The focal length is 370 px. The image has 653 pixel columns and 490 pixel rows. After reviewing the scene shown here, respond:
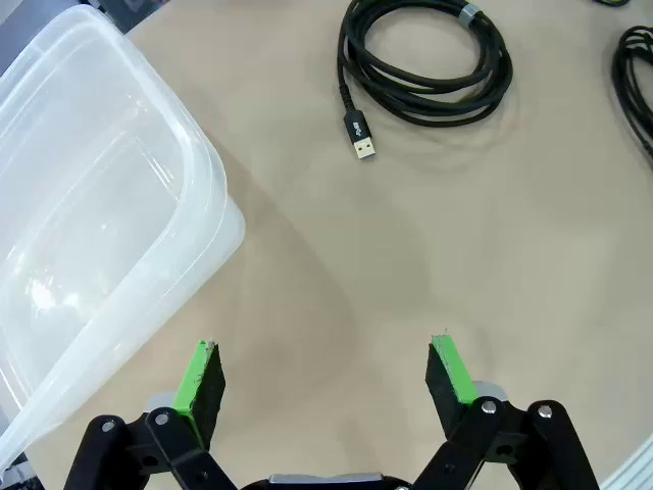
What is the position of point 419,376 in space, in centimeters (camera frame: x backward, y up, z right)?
(-23.2, -8.3, 6.4)

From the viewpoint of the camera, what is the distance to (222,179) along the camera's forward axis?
158 mm

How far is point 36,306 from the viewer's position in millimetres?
267

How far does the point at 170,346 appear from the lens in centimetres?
25.5

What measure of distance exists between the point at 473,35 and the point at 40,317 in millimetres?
453

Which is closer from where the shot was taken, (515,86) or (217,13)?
(515,86)

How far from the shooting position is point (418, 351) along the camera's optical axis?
23.4 cm

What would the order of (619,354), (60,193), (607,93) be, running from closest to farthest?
(619,354), (607,93), (60,193)

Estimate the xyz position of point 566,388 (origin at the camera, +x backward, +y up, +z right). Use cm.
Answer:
(-21.5, -10.0, 17.6)

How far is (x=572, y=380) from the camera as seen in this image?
21.5cm

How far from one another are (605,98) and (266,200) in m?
0.299

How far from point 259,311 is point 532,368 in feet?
0.642

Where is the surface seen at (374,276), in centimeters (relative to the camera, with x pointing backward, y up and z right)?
(-24.3, -1.6, 3.3)

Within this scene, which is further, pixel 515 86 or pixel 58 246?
pixel 58 246

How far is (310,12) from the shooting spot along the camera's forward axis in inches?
10.70

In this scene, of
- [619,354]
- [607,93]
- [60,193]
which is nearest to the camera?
[619,354]

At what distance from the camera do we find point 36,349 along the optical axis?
0.263 meters

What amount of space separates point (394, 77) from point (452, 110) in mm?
47

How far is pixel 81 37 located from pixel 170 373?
0.258 meters

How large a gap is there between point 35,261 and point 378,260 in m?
0.308

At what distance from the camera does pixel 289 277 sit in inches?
9.83

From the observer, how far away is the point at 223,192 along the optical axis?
6.22 inches
